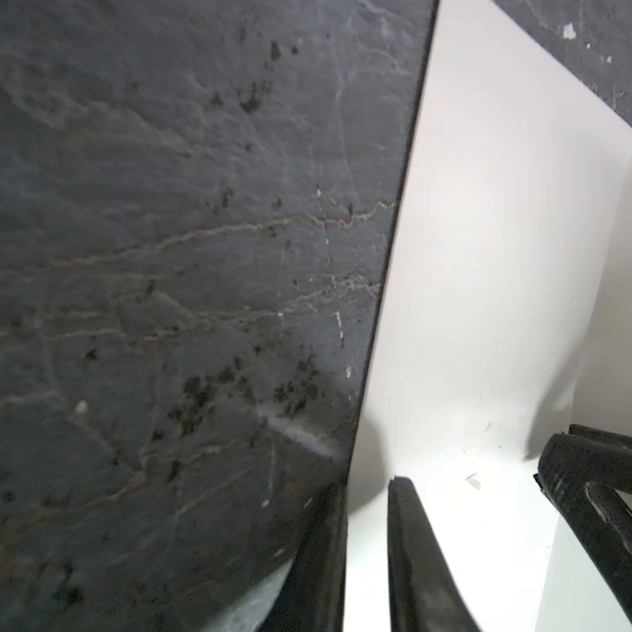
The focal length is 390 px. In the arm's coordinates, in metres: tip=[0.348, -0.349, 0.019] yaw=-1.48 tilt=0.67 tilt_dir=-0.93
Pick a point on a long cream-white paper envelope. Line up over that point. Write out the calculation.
Long cream-white paper envelope: pixel (526, 160)
Where the gripper would land: (355, 499)
Offset right in the picture ≈ 0.060 m
Offset up in the picture ≈ 0.082 m
Picture right, in the arm's axes = (cos(yaw), sin(yaw)) = (cos(-1.48), sin(-1.48)) = (0.091, -0.996)
Picture up, in the arm's axes = (-sin(yaw), cos(yaw)) = (0.996, 0.091)
Move = offset right · picture right + offset up · picture up = 0.060 · (0.091, -0.996) + 0.082 · (0.996, 0.091) = (0.087, -0.052) m
Target = tip + move = (0.348, -0.349) + (0.087, -0.052) = (0.435, -0.401) m
Distance to move = √(0.087² + (-0.052)²) = 0.101 m
Lined up already (within 0.02 m)? 0.101 ≥ 0.02, so no
